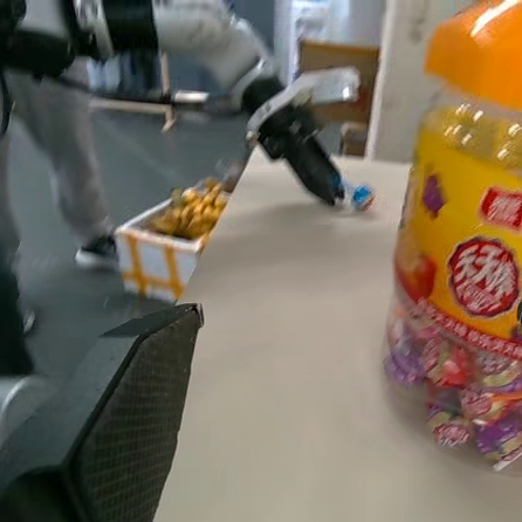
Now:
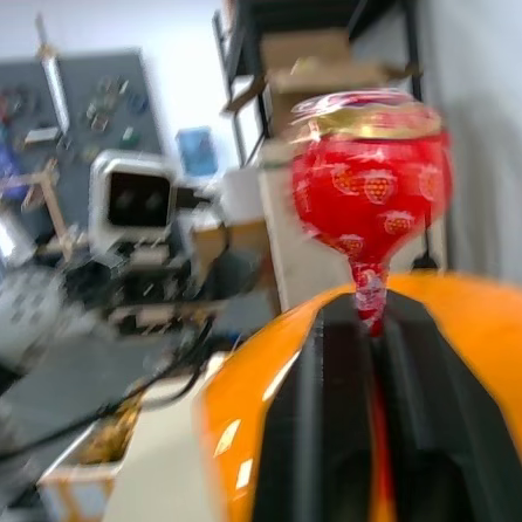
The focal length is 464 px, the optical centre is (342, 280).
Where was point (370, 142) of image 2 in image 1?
out of view
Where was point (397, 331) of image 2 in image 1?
on the gripper
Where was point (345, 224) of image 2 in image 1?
moved
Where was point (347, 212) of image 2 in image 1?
out of view
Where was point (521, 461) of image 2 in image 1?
on the gripper
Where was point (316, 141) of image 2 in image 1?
out of view
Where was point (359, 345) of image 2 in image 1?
on the gripper
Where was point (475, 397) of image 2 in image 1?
on the gripper
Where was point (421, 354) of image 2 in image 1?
on the gripper
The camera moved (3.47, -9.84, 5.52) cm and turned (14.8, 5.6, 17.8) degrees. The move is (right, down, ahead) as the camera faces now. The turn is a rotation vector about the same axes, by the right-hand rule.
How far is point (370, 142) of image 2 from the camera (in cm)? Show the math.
In image 1: out of view, so can't triangulate
Depth ~ 8.3 cm
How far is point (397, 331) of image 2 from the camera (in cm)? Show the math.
In image 1: it moves with the camera, so can't triangulate
Depth ~ 8.0 cm
